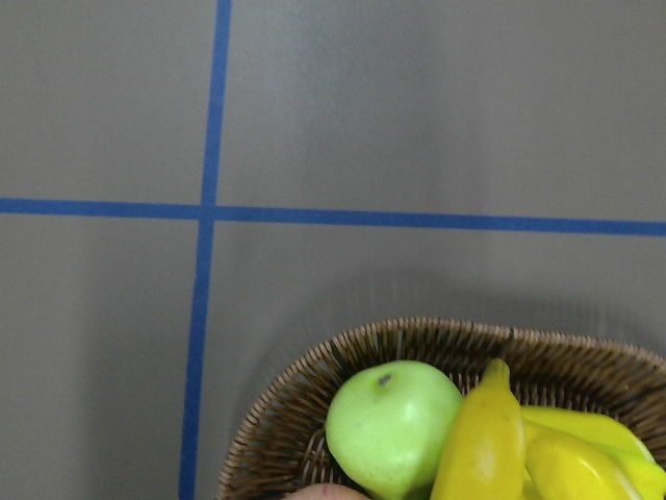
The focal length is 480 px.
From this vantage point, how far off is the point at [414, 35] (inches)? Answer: approximately 13.3 in
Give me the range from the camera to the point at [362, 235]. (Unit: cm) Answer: approximately 32.2 cm
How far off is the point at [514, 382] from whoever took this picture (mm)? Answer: approximately 306 mm
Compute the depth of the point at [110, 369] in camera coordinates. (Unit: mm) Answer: approximately 307 mm
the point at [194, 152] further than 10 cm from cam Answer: yep
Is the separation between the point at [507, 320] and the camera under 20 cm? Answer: nope
